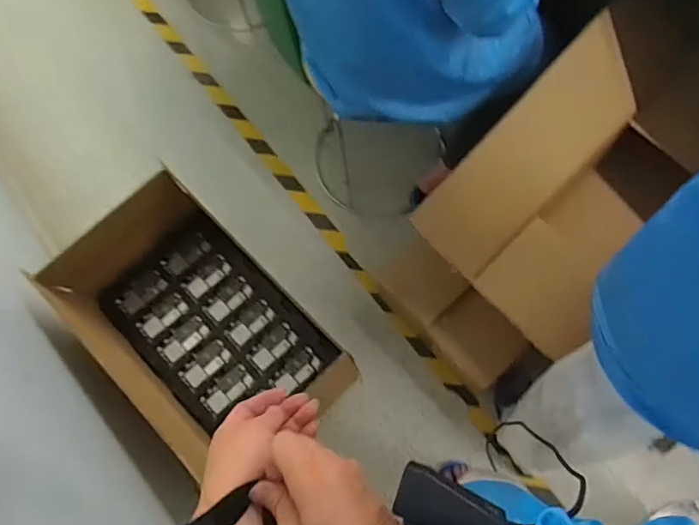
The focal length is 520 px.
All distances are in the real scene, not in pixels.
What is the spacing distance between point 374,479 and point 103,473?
623 millimetres

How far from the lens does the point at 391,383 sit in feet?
4.406

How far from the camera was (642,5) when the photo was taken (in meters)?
0.995

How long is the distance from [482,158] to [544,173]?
132mm

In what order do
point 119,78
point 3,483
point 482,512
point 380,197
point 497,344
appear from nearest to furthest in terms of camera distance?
point 482,512
point 3,483
point 497,344
point 380,197
point 119,78

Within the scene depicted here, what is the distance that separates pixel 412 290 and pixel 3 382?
0.830 meters

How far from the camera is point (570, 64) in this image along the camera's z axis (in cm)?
91.9

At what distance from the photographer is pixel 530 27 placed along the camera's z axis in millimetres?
977

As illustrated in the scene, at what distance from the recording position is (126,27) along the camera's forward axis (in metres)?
1.760

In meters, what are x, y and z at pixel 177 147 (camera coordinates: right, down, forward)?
(-0.509, -0.340, 1.623)

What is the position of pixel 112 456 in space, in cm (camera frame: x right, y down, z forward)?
(-46.1, 38.1, 104.0)

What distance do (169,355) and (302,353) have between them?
1.066ft

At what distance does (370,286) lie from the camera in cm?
139.7

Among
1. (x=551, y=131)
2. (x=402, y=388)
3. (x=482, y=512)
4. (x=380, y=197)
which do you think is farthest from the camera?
(x=380, y=197)

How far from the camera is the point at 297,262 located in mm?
1494

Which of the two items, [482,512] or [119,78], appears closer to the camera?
[482,512]

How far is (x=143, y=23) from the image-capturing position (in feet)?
5.799

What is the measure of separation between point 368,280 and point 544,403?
22.45 inches

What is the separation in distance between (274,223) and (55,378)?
69.8cm

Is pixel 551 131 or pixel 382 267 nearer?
pixel 551 131

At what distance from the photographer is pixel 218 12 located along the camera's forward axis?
1801 millimetres

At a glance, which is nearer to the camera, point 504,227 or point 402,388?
point 504,227

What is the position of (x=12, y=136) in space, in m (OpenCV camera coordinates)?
(-0.990, -0.367, 1.635)
